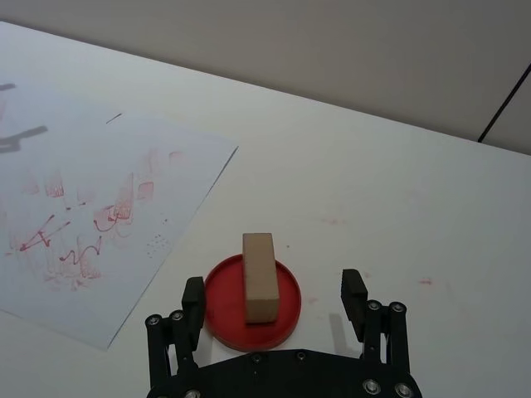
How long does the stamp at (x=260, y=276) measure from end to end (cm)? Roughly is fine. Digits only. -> 6
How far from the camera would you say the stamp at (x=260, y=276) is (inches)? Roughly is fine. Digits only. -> 8
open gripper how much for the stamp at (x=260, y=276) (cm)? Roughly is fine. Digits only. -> 2
